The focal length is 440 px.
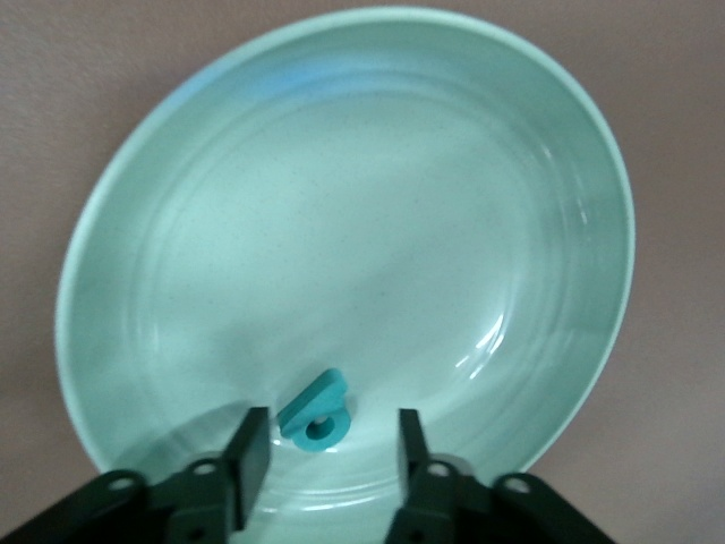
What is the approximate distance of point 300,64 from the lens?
4.60 inches

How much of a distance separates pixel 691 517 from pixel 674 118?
0.299m

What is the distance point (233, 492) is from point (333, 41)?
12.4 centimetres

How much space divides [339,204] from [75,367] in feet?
0.297

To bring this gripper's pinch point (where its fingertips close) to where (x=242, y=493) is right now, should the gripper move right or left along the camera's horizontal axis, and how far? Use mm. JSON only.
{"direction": "left", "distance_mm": 24}

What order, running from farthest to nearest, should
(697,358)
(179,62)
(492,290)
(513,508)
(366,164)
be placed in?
(697,358)
(492,290)
(366,164)
(179,62)
(513,508)

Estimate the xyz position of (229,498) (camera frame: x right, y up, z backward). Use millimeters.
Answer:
(-34, -57, -110)

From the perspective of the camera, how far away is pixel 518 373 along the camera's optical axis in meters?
0.197

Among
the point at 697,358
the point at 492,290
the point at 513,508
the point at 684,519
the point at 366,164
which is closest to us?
the point at 513,508

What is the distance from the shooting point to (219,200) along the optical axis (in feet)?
0.434

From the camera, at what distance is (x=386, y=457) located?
19.3 cm

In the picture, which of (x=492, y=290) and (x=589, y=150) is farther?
(x=492, y=290)

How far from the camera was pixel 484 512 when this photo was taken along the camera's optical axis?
105 mm

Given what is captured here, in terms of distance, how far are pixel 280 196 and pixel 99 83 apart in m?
0.058

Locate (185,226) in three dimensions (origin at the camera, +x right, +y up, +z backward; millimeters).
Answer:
(-54, 14, -130)

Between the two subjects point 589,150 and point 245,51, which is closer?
point 245,51

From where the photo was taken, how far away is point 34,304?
0.441 ft

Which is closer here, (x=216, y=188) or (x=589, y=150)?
(x=216, y=188)

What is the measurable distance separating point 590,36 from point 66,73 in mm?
173

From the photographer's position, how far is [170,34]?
121 mm

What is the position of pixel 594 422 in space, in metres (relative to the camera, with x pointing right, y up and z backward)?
(0.128, -0.083, -0.243)

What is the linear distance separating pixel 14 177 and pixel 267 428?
109 mm

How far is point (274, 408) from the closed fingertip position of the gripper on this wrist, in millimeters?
26

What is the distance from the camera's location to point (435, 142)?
149 millimetres

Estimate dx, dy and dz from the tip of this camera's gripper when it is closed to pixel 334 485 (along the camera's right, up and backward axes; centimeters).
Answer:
(-0.2, -3.0, -2.2)

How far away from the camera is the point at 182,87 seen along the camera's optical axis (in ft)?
0.334

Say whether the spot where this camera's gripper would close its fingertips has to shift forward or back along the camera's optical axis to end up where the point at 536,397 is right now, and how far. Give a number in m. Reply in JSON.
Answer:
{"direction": "forward", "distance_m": 0.034}
